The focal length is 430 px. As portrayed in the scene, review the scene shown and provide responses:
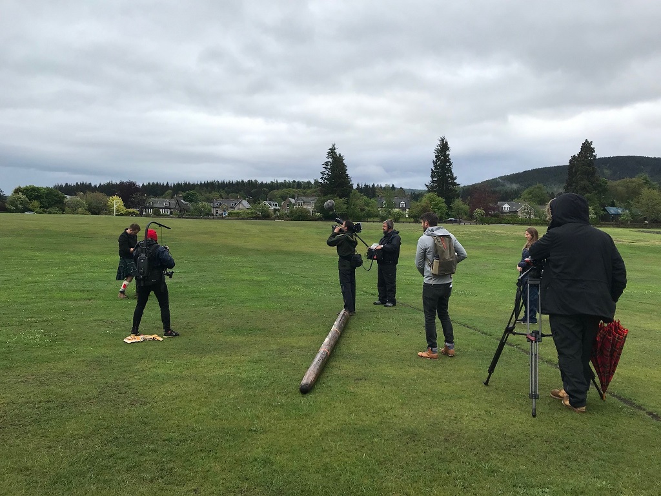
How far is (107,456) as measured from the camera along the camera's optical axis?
445cm

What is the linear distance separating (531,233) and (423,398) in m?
6.02

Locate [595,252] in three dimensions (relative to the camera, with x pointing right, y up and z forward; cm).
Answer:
(339, -6, 552)

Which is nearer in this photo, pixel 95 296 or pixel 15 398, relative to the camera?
pixel 15 398

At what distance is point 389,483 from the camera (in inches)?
159

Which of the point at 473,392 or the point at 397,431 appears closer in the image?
the point at 397,431

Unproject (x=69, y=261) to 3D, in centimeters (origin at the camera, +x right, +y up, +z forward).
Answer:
(-1382, -73, 2288)

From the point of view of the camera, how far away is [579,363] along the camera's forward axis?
5570mm

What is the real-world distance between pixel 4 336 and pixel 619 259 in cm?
1103

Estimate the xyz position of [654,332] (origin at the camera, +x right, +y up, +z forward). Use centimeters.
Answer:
(768, -201, 1025)

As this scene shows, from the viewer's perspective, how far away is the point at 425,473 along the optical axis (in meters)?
4.20

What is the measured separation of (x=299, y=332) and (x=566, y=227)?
5856 mm

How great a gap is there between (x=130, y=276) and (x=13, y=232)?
96.2ft

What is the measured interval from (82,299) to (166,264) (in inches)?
242

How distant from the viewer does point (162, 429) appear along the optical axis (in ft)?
16.4

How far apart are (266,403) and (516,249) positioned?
38.5 metres

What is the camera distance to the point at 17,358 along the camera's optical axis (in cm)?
746

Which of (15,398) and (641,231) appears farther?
(641,231)

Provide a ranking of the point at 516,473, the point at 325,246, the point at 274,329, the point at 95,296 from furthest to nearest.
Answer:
the point at 325,246 → the point at 95,296 → the point at 274,329 → the point at 516,473

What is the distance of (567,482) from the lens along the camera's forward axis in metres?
4.08

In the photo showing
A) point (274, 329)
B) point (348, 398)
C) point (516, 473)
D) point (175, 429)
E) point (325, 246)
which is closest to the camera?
point (516, 473)

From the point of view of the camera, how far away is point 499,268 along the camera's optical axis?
25172mm

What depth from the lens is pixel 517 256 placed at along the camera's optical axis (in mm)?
34188
